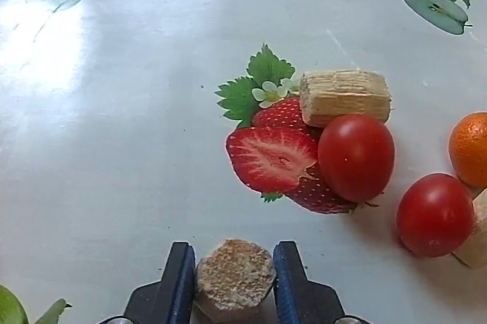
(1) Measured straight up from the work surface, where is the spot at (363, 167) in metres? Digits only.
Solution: 0.020
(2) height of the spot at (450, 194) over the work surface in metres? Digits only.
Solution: 0.028
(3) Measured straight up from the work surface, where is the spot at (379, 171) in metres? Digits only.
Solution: 0.019
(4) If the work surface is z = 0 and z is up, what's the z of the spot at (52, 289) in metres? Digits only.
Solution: 0.000
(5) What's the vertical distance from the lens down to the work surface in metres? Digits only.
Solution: 0.134
